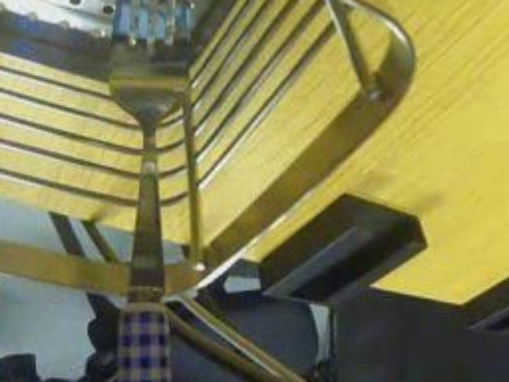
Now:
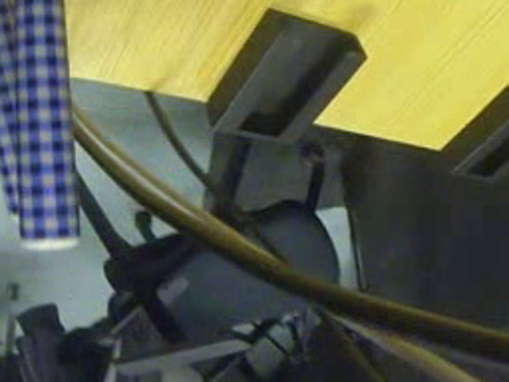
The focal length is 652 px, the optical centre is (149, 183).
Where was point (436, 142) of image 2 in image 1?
[460, 298]
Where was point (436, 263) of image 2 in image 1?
[410, 352]
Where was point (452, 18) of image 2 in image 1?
out of view
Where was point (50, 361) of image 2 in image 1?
out of view
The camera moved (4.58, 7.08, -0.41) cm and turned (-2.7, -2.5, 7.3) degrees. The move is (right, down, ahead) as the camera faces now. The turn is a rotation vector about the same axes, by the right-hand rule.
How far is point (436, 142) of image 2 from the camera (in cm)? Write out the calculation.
Same point in image 1: (460, 298)
Lens distortion: too large to triangulate
Depth ≈ 38.6 cm
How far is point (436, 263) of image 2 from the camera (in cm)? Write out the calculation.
Same point in image 1: (410, 352)
Lens distortion: too large to triangulate
Depth ≈ 109.0 cm
